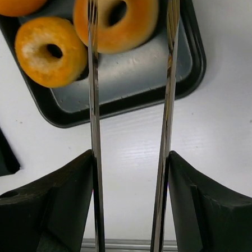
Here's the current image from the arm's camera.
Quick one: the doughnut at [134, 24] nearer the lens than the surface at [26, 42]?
yes
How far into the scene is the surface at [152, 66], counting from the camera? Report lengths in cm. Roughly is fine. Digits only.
27
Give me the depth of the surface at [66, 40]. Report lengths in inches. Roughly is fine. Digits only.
10
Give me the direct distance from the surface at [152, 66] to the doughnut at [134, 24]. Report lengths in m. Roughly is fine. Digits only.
0.06
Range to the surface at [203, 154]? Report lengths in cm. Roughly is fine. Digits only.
29
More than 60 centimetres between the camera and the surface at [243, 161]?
no
